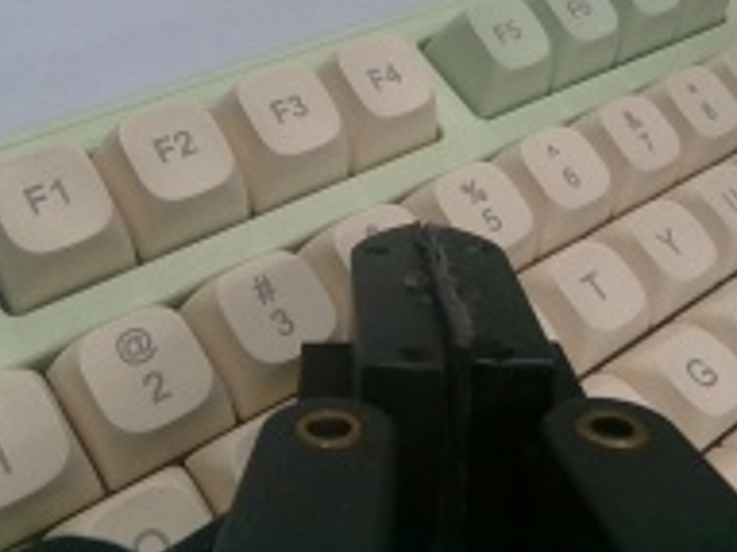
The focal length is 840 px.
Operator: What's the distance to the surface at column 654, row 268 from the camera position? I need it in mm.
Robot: It's about 134 millimetres away.
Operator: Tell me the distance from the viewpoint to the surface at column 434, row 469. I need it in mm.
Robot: About 77 millimetres.
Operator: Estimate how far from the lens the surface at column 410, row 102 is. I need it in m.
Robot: I'd say 0.134 metres.
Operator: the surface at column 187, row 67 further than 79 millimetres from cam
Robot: yep
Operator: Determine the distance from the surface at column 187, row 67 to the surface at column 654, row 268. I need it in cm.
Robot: Looks like 10.6 centimetres.
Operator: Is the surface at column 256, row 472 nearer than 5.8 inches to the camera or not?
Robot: yep
